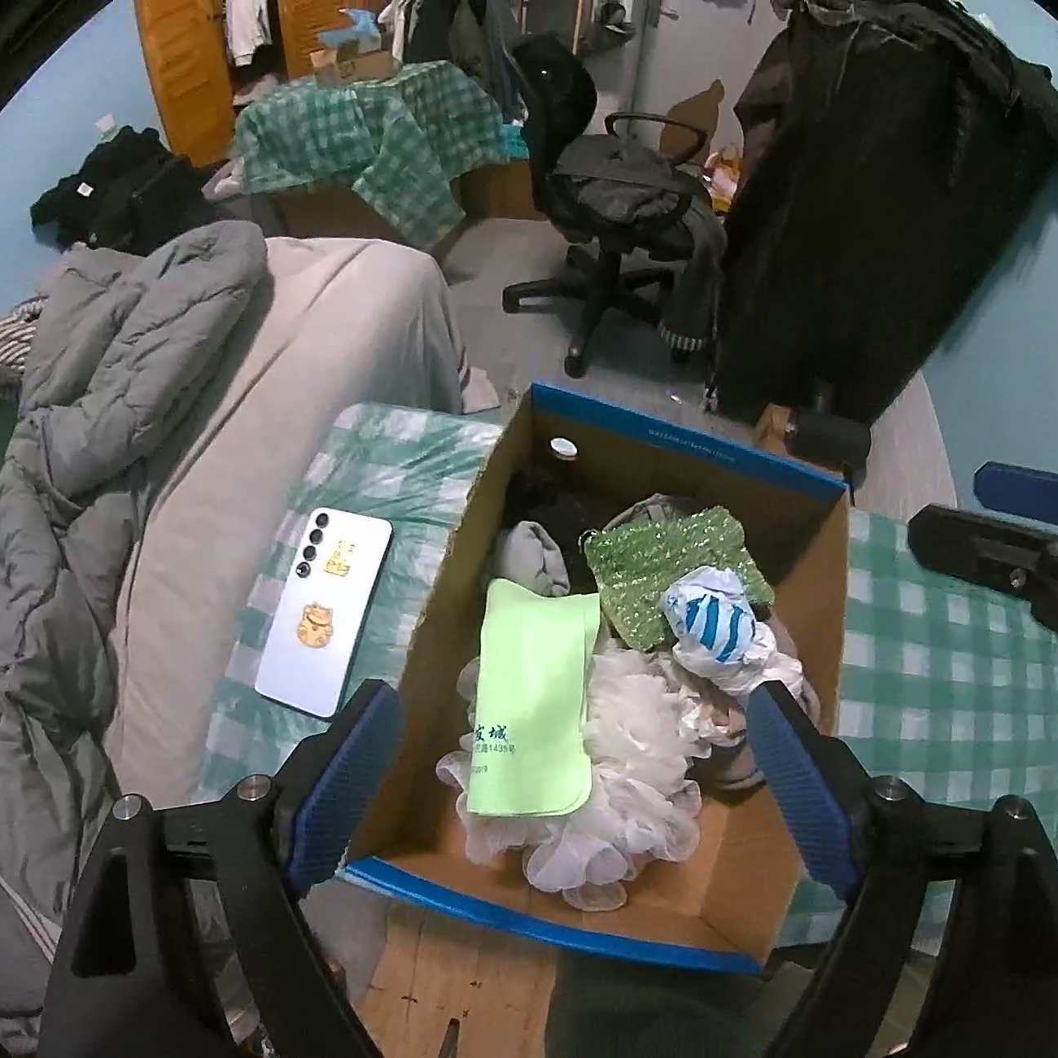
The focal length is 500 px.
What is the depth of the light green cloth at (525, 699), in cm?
23.0
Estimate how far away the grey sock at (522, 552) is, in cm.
33.3
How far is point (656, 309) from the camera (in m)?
1.328
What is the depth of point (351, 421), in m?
0.404
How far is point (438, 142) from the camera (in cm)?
112.9
